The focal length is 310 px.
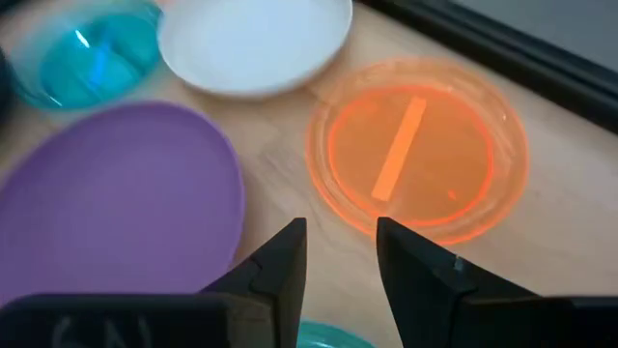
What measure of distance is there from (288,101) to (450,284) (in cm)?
23.3

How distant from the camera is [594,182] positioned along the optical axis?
214mm

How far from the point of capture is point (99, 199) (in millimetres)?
245

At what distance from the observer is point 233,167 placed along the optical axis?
9.01 inches

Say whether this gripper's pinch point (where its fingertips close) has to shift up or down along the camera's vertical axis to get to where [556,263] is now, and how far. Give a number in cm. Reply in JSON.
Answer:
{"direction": "down", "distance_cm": 3.6}

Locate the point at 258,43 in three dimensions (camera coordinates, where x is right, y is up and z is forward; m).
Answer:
(-0.050, 0.129, 0.302)

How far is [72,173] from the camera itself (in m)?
0.248

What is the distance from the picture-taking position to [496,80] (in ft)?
0.843

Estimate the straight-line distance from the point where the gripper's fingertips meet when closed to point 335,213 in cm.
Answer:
11.7

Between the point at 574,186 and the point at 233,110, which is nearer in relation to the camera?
the point at 574,186

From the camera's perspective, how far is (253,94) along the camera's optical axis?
0.854 ft

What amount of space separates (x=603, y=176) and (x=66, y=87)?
1.491 ft

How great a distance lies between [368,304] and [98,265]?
7.54 inches

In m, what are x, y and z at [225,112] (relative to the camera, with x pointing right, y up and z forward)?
(-0.074, 0.056, 0.274)

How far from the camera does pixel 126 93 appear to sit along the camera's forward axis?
291mm

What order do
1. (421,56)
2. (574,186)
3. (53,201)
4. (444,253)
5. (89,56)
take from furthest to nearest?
(89,56) > (421,56) > (53,201) > (574,186) > (444,253)

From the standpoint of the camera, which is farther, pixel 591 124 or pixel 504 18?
pixel 504 18

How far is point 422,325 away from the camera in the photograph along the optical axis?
0.073 metres

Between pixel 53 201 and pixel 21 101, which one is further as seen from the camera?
pixel 21 101

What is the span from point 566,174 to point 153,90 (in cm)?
34.5

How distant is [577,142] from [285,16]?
0.274 meters

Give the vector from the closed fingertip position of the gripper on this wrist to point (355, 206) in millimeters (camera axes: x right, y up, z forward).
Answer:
(23, -3, 115)

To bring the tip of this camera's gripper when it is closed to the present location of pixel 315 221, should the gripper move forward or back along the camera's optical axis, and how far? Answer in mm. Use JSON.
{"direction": "forward", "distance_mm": 115}

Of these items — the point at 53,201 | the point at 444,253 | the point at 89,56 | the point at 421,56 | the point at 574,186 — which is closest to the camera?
the point at 444,253

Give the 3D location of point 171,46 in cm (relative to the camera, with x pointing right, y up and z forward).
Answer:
(-13.1, 12.3, 29.5)

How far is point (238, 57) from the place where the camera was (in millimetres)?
296

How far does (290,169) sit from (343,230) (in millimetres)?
63
